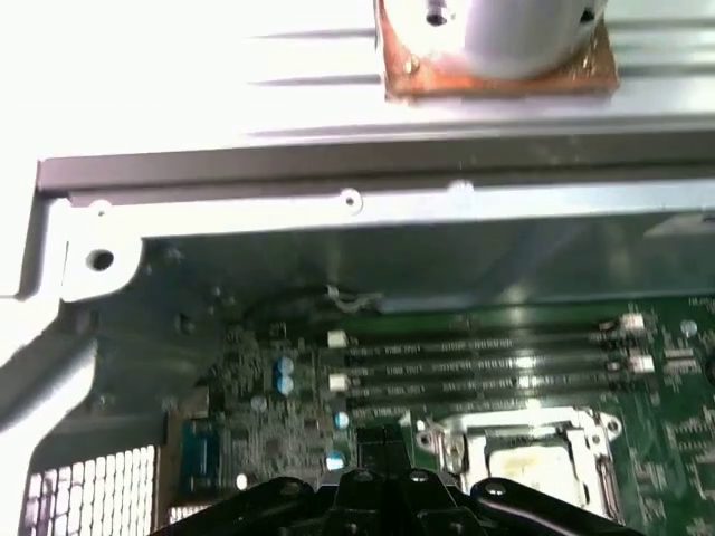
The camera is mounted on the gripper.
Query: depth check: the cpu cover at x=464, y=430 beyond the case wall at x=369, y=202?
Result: Yep
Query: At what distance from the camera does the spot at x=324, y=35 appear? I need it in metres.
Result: About 0.310 m
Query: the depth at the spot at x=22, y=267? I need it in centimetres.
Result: About 8.5 cm
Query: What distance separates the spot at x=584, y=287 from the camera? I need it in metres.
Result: About 0.206 m
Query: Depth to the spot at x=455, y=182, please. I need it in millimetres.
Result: About 91 mm
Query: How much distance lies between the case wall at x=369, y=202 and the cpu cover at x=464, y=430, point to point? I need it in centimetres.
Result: About 16.4 cm
